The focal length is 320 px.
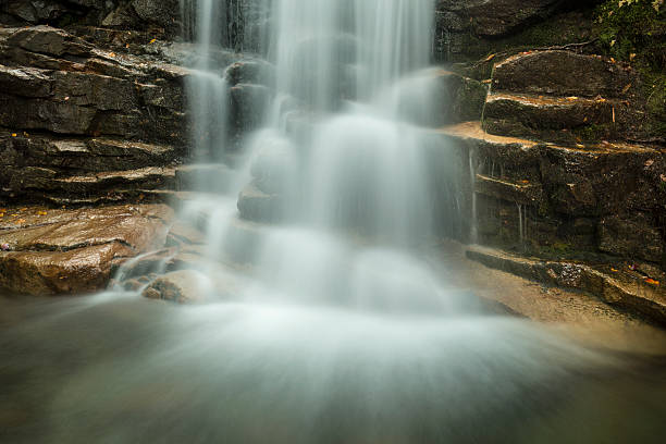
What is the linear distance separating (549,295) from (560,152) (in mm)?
1945

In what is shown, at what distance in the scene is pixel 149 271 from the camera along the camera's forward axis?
210 inches

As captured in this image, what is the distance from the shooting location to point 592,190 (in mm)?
4398

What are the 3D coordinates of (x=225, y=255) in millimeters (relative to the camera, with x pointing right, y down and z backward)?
(-1943, 602, -5863)

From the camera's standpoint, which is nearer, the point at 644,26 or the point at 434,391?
the point at 434,391

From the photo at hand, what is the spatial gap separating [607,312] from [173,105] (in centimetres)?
927

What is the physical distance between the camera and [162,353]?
3.61 meters

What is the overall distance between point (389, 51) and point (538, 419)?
7.99 metres

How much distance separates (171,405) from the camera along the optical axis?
9.29 ft

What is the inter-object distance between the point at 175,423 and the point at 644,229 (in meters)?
5.90

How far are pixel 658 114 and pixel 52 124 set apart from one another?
11308 mm

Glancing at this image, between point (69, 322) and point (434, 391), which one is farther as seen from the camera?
point (69, 322)

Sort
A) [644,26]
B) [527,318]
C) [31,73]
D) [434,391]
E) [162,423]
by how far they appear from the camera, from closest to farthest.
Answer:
1. [162,423]
2. [434,391]
3. [527,318]
4. [644,26]
5. [31,73]

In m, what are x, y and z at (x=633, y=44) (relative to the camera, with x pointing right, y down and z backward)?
(4.78, -2.83, -5.14)

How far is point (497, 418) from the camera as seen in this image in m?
2.74

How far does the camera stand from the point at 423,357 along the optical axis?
3568 millimetres

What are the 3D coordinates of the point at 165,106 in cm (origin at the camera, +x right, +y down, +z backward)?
(-409, -284, -793)

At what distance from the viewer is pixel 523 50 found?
6.15 m

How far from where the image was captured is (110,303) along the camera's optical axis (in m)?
4.70

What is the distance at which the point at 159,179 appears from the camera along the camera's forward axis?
25.2 ft

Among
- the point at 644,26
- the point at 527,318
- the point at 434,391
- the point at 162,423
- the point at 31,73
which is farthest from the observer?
the point at 31,73

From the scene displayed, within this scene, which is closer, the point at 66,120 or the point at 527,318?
the point at 527,318

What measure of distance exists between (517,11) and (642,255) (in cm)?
514
